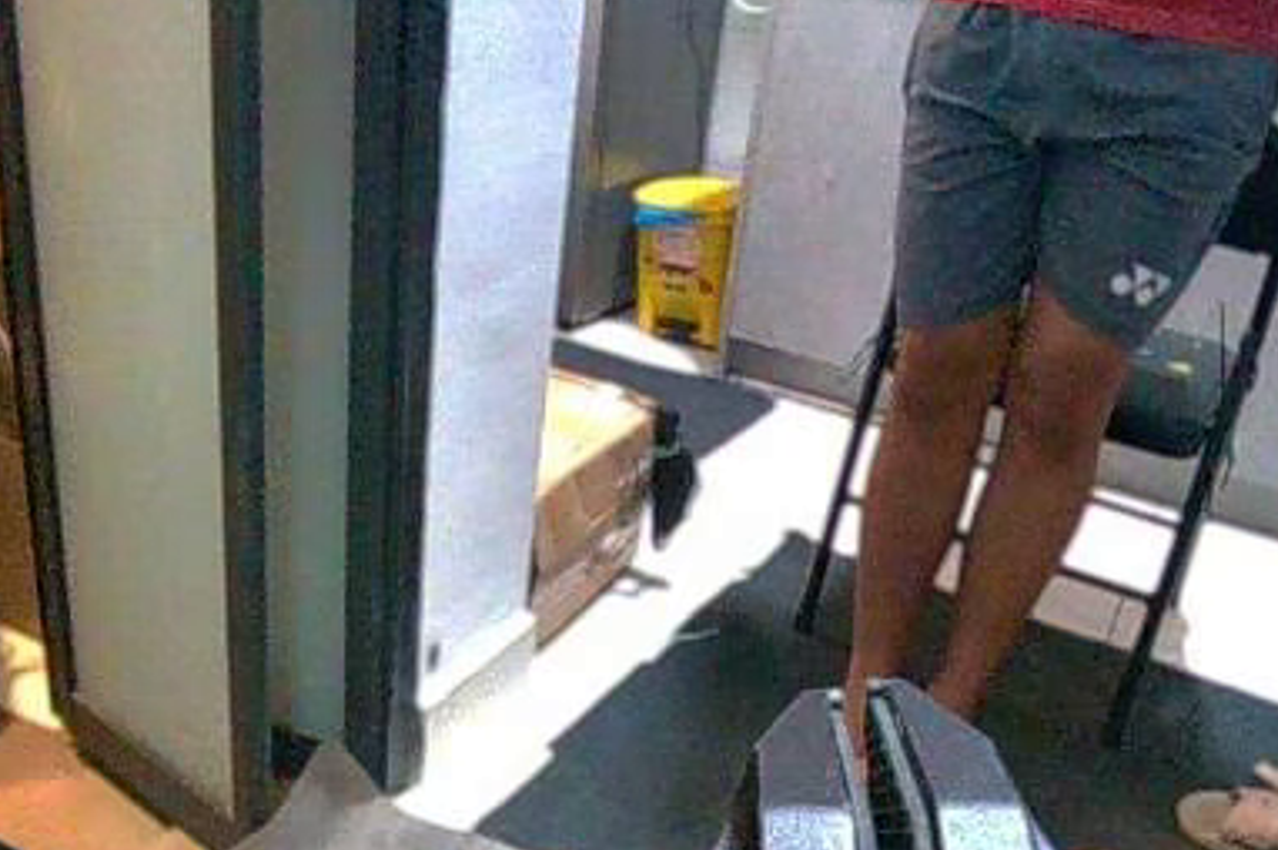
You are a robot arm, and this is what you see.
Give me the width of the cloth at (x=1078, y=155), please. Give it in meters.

0.30 meters, roughly.

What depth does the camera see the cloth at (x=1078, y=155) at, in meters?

Looks like 1.21 meters.

